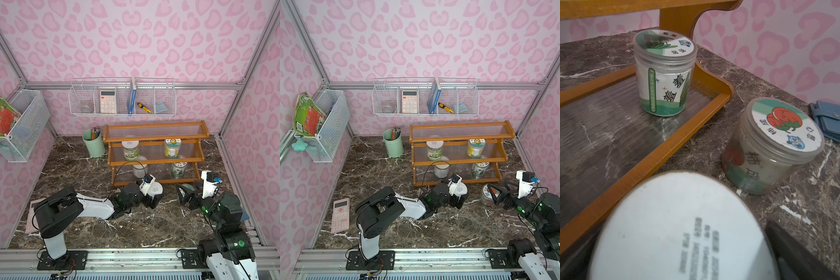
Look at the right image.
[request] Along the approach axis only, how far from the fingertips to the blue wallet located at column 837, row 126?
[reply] around 22.5 cm
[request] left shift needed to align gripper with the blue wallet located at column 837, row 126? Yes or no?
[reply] no
